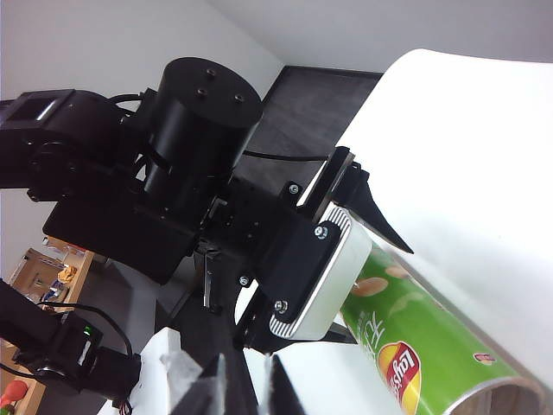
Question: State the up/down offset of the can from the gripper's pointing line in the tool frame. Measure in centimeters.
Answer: 10 centimetres down.

